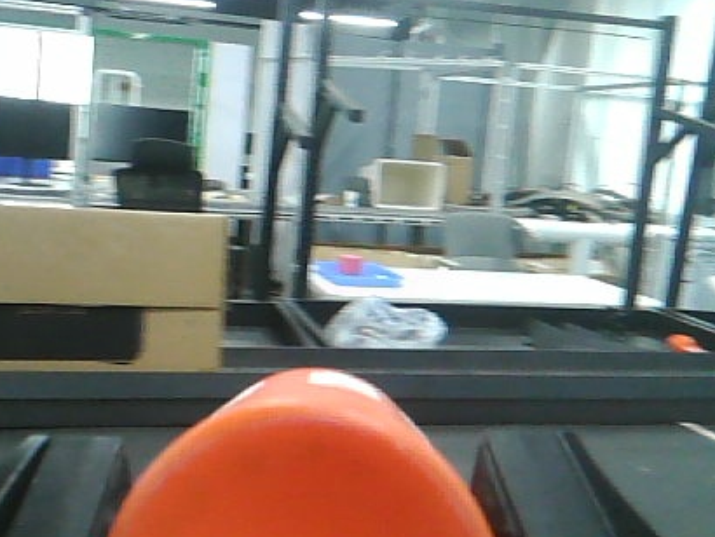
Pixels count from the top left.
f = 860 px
Operator: Depth reading at the point at (138, 279)?
A. 67.8cm
B. 206.6cm
C. 118.4cm
Robot: C
Operator: Tell me the distance from the viewpoint to the point at (178, 339).
A. 121.6cm
B. 252.4cm
Robot: A
Operator: distance camera the point at (2, 248)
A. 111.5cm
B. 198.8cm
Robot: A
Operator: Along the viewing direction, how far away is the point at (436, 443)?
A. 160.5cm
B. 225.7cm
C. 317.5cm
D. 114.1cm
Robot: D
Operator: Which lies at the greater depth: the point at (700, 476) or the point at (520, 450)?
A. the point at (520, 450)
B. the point at (700, 476)
Robot: B
